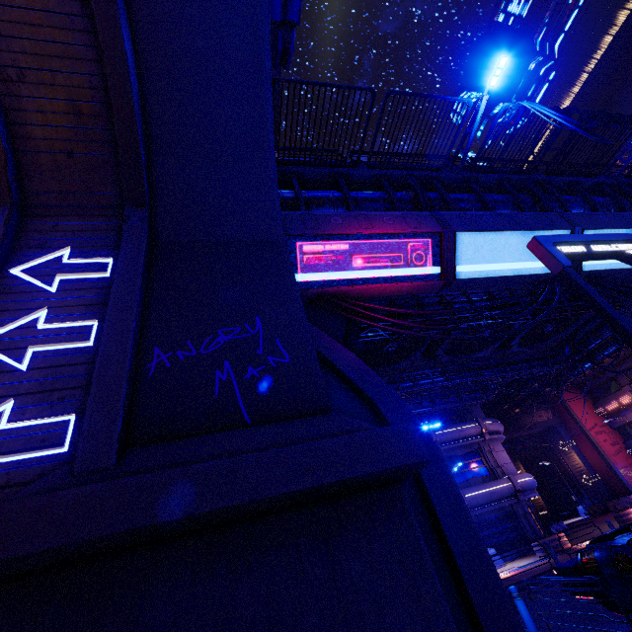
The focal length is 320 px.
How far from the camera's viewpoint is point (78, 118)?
5703 mm

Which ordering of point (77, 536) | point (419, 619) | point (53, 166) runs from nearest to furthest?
point (77, 536)
point (419, 619)
point (53, 166)

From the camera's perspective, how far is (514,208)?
11.2 meters

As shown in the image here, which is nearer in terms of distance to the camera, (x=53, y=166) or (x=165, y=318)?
(x=165, y=318)

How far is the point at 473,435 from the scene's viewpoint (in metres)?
26.9

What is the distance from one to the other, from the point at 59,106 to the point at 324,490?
297 inches

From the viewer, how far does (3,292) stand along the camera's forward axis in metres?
4.76

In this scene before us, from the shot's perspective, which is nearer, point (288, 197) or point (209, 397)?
point (209, 397)

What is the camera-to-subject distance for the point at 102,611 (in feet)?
8.34

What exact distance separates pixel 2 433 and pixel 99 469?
4.40ft

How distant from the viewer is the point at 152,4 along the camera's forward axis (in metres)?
5.68

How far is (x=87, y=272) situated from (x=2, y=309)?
1191 mm

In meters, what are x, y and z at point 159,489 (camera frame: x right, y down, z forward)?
(-1.43, 1.59, 2.89)

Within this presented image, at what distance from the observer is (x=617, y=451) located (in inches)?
1390

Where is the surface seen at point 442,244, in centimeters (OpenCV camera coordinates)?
(363, -205, 905)

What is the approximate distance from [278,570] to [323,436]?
51.4 inches

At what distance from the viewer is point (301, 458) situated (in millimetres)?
3248

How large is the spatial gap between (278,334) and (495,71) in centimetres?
1045

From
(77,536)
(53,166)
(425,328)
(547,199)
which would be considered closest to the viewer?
(77,536)

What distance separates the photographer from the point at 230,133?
21.9ft

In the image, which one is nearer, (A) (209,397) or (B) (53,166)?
(A) (209,397)

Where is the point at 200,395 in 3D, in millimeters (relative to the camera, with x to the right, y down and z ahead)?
(-1547, 1069, 4250)

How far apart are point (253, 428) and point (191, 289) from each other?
270 cm
